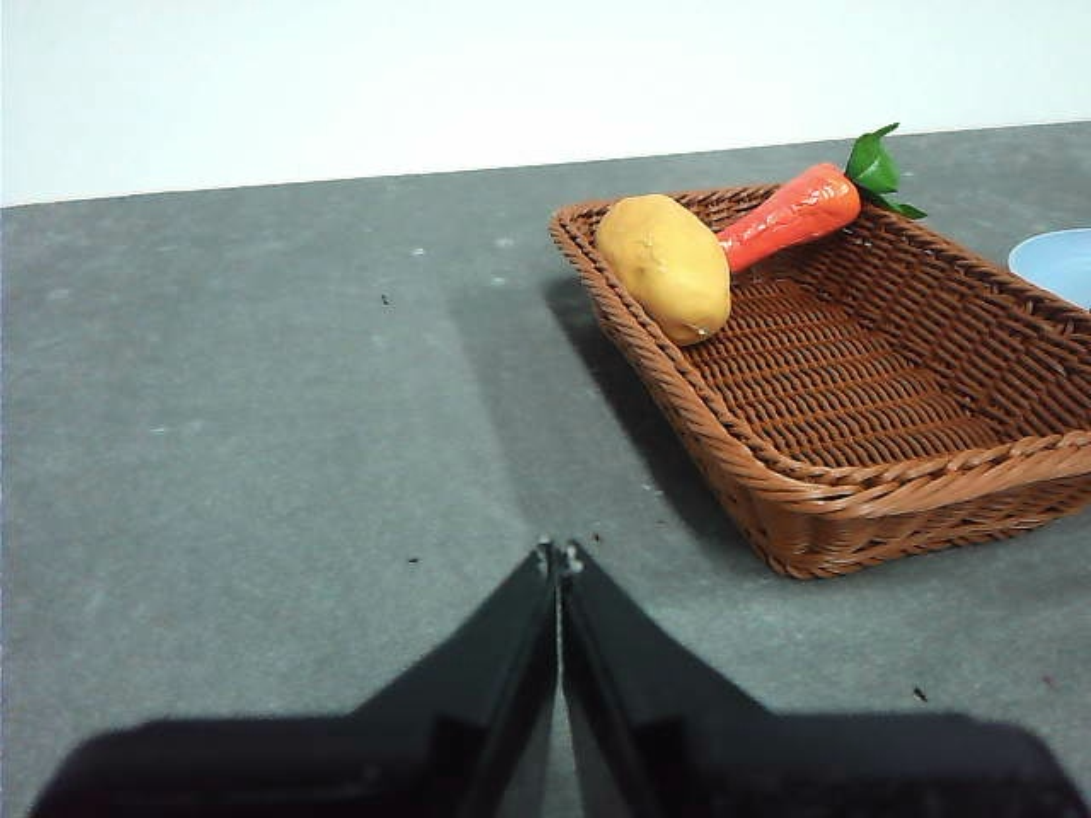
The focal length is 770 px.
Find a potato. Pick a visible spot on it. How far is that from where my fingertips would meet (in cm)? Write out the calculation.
Where the fingertips would meet: pixel (564, 596), depth ≈ 12.3 cm
Potato: pixel (669, 259), depth ≈ 38.3 cm
Ahead = object depth − fingertip depth = 38.3 − 12.3 = 26.0 cm
Right of the fingertips ≈ 5.4 cm
Down from the fingertips ≈ -10.4 cm
Straight-line distance = √(ahead² + right² + down²) = √(26.0² + 5.4² + (-10.4)²) = 28.5 cm
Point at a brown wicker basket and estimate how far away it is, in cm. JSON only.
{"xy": [883, 404], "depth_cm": 36.9}
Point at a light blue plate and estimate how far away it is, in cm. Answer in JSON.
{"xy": [1050, 259], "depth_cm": 49.3}
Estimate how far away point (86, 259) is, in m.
0.544
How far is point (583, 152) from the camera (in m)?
0.751
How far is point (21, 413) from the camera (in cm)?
38.2
